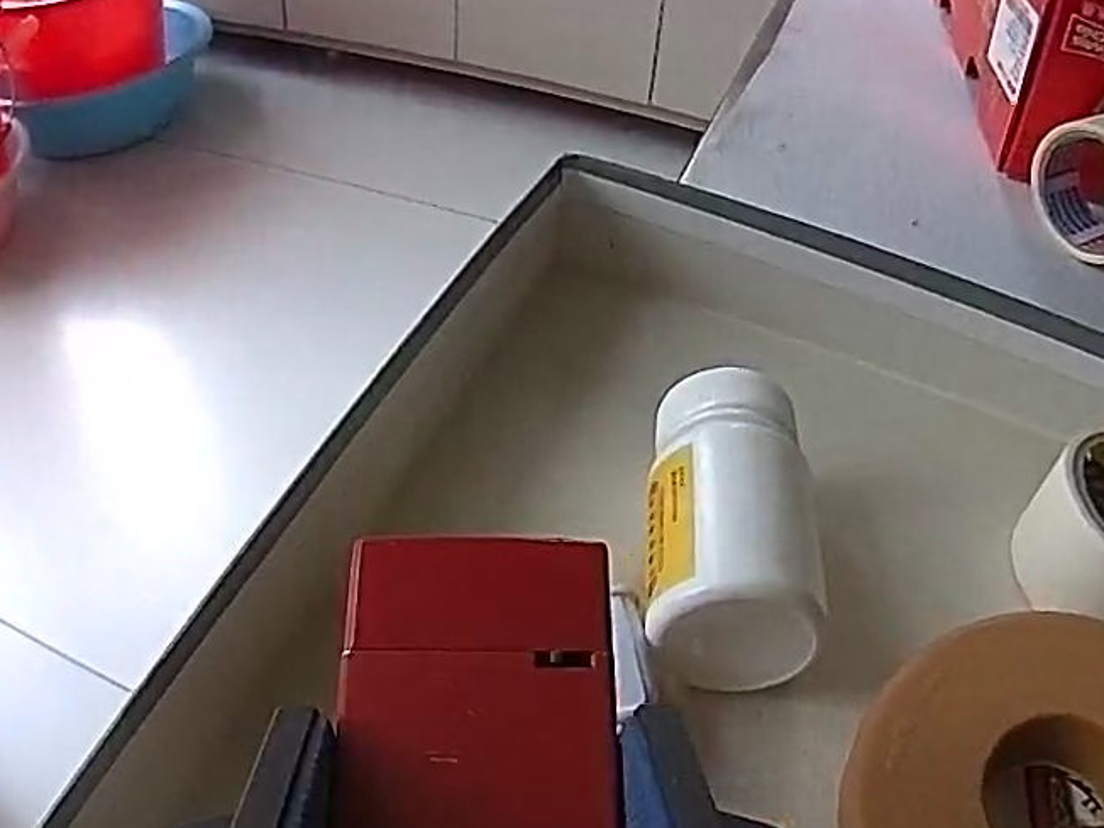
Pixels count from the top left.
[request] camera to the tape roll at (1028, 723) distance pls
[reply] roughly 17.1cm
[request] distance camera the small white bottle at (737, 586)
[reply] roughly 17.8cm
[request] What's the small white bottle at (737, 586)'s width?
[reply] roughly 3.2cm
